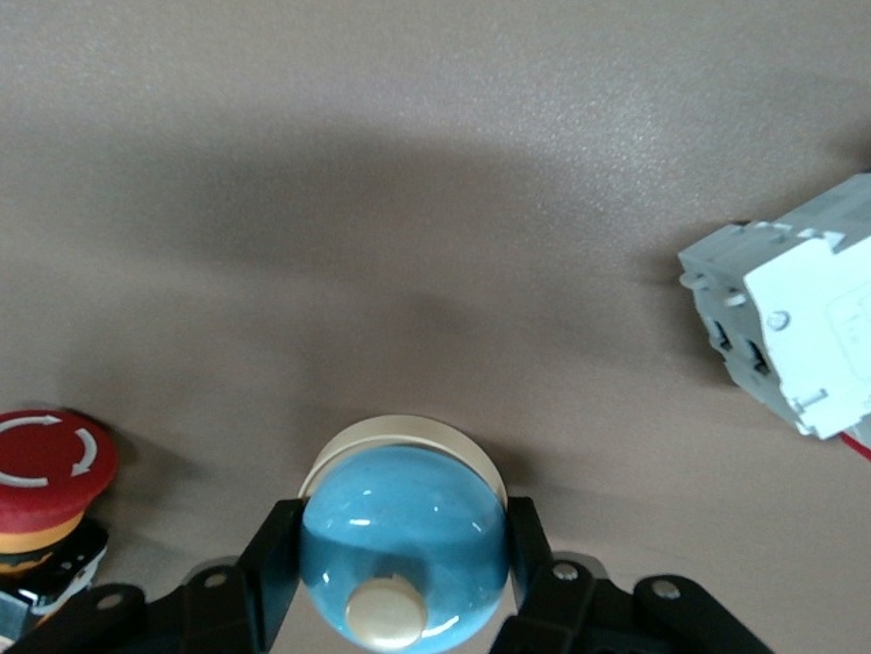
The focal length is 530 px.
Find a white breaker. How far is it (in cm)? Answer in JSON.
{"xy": [781, 286], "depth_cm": 10.4}
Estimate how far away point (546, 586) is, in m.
0.11
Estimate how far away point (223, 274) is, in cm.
14.3
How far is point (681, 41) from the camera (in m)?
0.12
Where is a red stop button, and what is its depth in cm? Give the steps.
Pixel: (59, 457)
Edges: (59, 412), (59, 534)
Size in the image = 534 - 412 = 122 px
Real size ≈ 3.4 cm
Depth = focal length × real size / size in the image = 530 × 3.4 / 122 = 14.8 cm
